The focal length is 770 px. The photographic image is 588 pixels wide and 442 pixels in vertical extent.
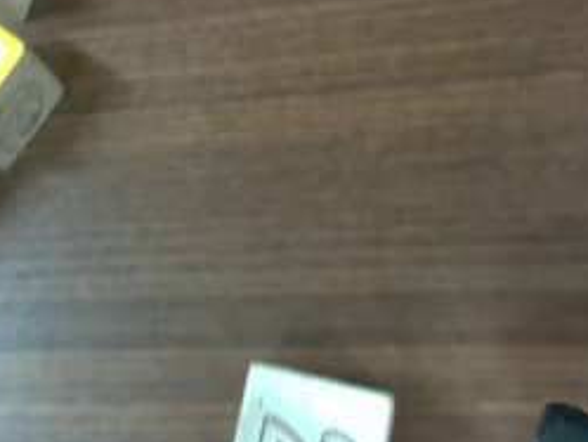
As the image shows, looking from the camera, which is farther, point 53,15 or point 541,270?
point 53,15

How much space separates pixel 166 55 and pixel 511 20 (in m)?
0.092

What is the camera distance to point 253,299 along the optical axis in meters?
0.196

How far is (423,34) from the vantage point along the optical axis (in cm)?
20.9

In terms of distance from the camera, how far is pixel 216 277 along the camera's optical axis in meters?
0.197

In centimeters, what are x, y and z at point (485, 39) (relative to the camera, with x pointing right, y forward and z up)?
(4.9, 20.8, 4.8)

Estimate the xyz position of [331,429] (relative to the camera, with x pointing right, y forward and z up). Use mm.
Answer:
(7, 159, -41)

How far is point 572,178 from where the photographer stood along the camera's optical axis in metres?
0.199

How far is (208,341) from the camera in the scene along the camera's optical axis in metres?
0.194

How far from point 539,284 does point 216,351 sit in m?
0.078

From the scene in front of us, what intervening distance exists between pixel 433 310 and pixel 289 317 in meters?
0.034

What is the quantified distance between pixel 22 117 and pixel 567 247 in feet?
0.460

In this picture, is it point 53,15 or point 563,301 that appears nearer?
point 563,301

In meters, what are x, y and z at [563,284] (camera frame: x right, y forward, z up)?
(0.061, 0.194, -0.014)

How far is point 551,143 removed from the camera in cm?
20.1

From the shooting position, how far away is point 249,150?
0.204m

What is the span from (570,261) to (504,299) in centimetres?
1.8

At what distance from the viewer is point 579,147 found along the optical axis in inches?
7.90

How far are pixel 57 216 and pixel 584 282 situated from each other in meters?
0.132

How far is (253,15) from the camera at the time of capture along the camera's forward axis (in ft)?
0.697
